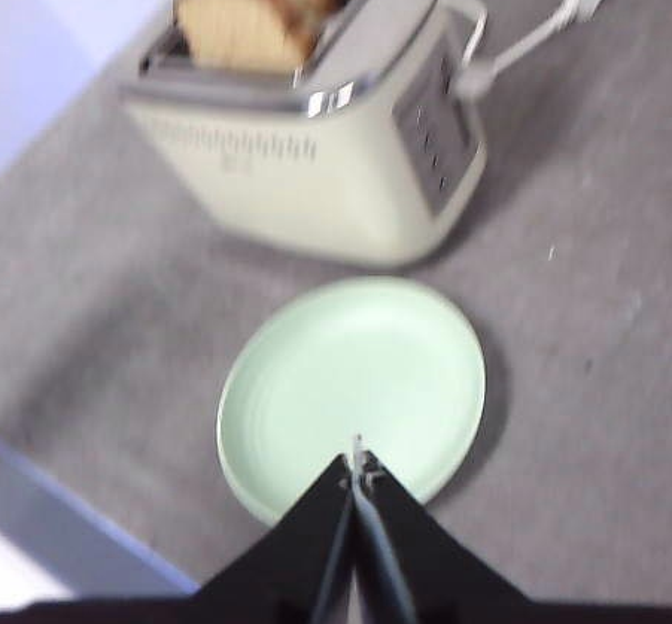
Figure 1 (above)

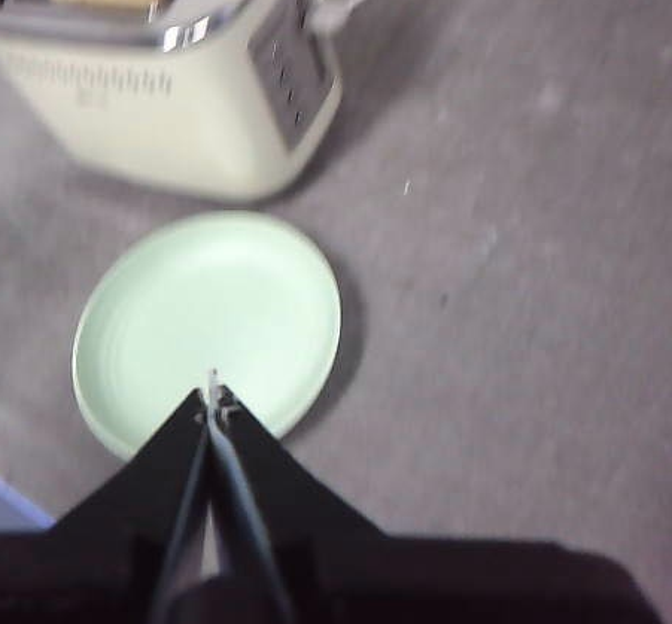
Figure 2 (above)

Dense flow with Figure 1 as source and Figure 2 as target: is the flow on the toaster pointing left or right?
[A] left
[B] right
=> [A] left
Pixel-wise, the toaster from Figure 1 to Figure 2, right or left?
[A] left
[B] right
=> [A] left
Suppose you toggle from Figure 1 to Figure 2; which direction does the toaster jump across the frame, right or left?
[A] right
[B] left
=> [B] left
